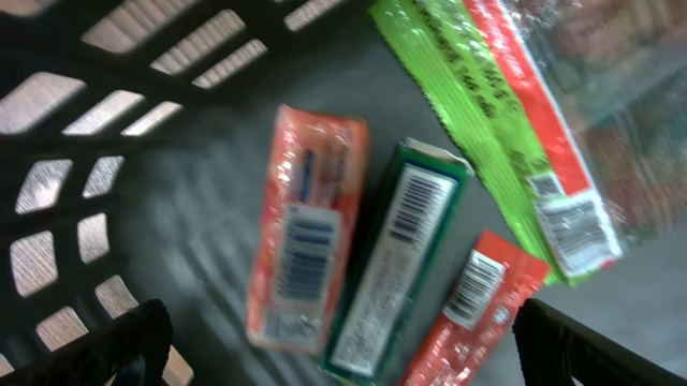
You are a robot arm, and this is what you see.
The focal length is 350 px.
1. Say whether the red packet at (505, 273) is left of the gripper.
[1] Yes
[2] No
[2] No
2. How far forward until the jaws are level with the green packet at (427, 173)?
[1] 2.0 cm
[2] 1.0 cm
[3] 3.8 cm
[3] 3.8 cm
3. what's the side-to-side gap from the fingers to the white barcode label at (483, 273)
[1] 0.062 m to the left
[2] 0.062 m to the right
[2] 0.062 m to the right
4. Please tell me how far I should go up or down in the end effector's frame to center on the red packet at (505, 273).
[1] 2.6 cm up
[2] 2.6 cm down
[2] 2.6 cm down
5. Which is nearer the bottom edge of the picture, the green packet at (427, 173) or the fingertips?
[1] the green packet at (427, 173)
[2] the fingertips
[2] the fingertips
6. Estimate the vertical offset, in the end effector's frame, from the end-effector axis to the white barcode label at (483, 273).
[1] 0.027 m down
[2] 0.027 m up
[1] 0.027 m down
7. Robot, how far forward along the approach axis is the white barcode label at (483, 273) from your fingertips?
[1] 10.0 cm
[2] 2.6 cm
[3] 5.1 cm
[3] 5.1 cm
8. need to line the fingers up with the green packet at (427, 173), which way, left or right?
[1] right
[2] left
[1] right
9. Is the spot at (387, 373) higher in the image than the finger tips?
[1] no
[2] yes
[1] no
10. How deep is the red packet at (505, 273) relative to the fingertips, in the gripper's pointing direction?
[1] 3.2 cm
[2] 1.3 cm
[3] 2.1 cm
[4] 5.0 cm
[4] 5.0 cm
